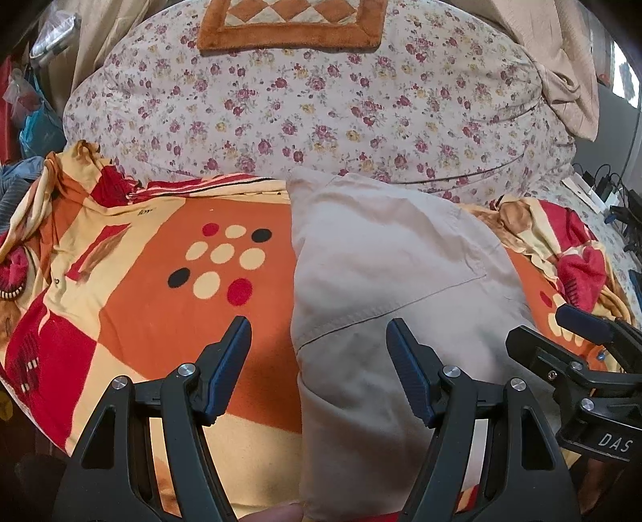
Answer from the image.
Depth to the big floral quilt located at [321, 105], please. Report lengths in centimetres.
About 41.2 cm.
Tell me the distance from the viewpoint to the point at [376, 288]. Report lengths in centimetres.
About 17.6 cm.
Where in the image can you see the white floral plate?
I can't spot any white floral plate.
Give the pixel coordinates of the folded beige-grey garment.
[384, 281]
